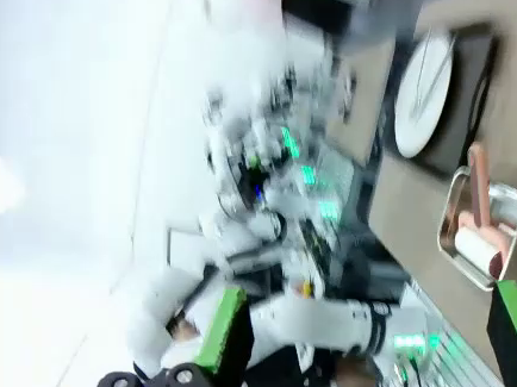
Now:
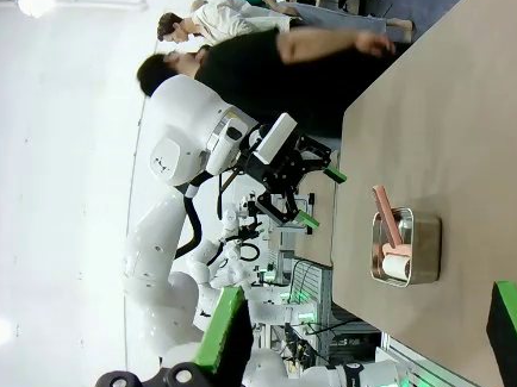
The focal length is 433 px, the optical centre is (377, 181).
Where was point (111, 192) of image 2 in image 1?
[141, 46]
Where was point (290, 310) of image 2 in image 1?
[312, 203]
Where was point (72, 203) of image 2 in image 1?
[99, 55]
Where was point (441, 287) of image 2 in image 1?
out of view
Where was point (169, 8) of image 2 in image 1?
out of view
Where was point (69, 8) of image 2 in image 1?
out of view
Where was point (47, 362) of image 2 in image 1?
[54, 217]
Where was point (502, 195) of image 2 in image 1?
out of view
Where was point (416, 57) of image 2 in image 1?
out of view
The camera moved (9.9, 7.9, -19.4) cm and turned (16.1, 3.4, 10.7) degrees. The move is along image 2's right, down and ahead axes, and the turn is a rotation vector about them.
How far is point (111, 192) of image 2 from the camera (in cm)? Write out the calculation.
Same point in image 1: (141, 46)
Lens distortion: too large to triangulate
Depth by eye: about 416.2 cm
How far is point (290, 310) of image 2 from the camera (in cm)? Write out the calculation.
Same point in image 1: (312, 203)
Lens distortion: too large to triangulate
Depth by eye: about 214.4 cm
